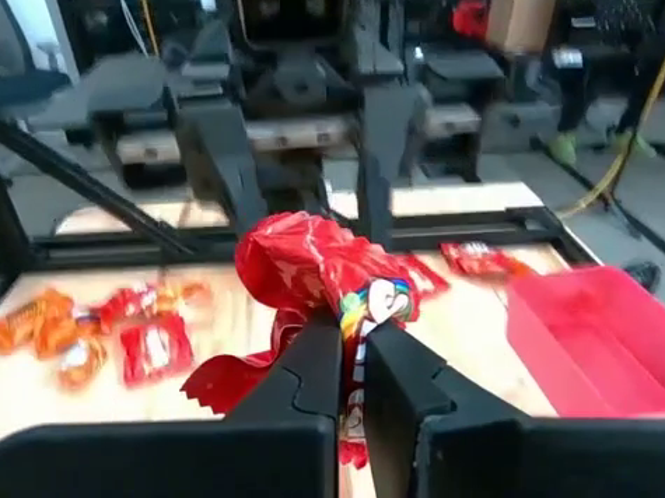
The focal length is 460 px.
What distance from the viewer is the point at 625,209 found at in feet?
7.84

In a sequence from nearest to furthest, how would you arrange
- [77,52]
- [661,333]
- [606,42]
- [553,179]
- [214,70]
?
[661,333]
[214,70]
[606,42]
[553,179]
[77,52]

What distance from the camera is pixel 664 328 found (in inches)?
17.06

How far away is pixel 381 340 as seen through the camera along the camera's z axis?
3.35 inches

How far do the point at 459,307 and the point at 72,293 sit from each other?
1.564 feet

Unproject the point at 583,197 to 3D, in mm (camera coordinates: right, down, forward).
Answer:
(1351, -276, 2497)

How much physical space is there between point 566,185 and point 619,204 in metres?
0.31

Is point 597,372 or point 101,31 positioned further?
point 101,31

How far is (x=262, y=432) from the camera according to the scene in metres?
0.03

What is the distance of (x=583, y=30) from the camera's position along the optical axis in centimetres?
192.0

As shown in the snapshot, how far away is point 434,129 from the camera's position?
0.22 metres

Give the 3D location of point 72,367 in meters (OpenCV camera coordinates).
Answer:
(-0.258, 0.117, 0.434)

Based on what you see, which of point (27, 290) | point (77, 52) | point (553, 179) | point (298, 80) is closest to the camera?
point (298, 80)

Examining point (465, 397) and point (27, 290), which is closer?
point (465, 397)

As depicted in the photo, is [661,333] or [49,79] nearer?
[661,333]

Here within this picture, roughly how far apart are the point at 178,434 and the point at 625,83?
10.785ft

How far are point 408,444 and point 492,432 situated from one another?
0.082ft

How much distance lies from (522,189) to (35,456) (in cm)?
81.4

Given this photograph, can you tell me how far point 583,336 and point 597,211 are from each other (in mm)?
2182

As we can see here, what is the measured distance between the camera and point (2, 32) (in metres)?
2.61

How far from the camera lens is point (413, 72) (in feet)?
0.66

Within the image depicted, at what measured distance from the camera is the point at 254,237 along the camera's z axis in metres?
0.11

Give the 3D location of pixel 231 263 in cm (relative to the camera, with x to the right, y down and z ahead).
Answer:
(-13.6, 2.0, 60.4)
